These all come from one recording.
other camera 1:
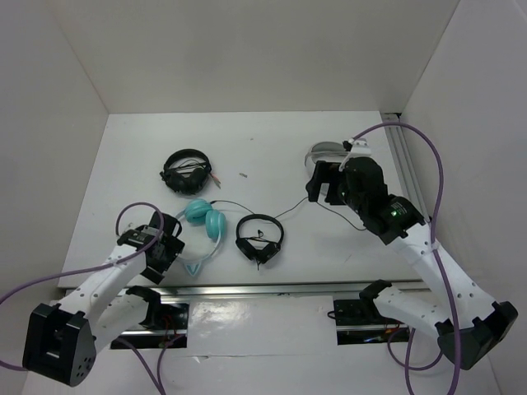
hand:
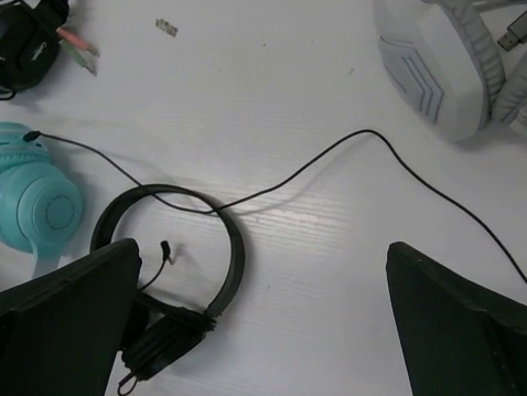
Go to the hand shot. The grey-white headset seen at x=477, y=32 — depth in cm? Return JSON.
{"value_cm": 27.7}
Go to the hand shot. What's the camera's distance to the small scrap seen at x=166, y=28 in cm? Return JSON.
{"value_cm": 45.7}
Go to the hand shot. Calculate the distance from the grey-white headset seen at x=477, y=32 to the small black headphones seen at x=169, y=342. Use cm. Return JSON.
{"value_cm": 32.2}
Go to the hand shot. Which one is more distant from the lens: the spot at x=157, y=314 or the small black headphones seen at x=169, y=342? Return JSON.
{"value": "spot at x=157, y=314"}
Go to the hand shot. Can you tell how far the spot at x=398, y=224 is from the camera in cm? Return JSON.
{"value_cm": 36.3}
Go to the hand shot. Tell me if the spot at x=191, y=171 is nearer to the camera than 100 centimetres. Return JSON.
{"value": true}
